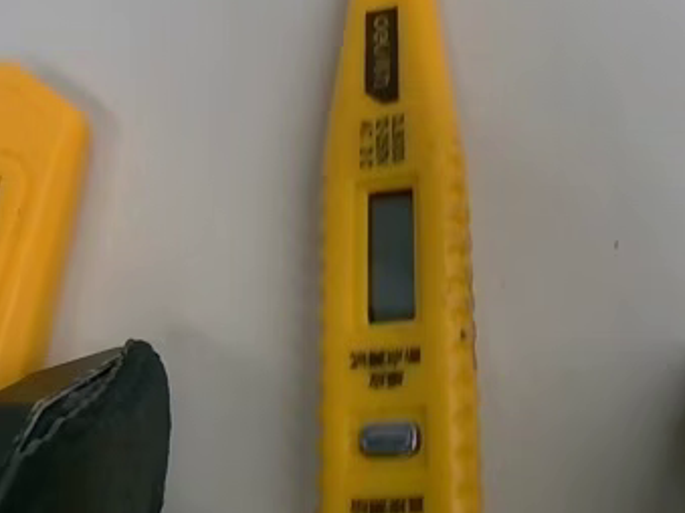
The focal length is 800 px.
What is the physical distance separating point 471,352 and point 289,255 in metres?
0.029

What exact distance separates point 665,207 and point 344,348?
0.048 m

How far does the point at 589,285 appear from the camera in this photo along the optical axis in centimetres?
10.4

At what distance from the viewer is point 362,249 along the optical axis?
4.05 inches

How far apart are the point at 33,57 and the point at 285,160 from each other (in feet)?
0.146

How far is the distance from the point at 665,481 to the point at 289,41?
8.2 cm

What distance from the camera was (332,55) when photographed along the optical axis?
0.121 meters

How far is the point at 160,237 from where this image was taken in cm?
11.4

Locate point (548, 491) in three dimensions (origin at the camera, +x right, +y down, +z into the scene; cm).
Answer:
(2.5, 2.9, 9.4)

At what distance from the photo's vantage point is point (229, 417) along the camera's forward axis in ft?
0.336

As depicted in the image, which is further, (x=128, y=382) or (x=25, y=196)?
(x=25, y=196)

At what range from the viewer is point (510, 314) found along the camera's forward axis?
0.338ft

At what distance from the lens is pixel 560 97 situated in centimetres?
11.5

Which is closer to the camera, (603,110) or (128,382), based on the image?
(128,382)

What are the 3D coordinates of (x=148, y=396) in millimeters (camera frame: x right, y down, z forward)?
(-22, 16, 92)

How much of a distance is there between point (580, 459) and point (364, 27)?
0.066m

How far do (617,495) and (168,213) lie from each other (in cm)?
7.1

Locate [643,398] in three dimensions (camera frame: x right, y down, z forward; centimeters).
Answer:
(3.8, 1.8, 9.7)

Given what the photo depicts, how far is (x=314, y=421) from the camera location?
100mm

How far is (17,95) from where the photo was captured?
122 mm
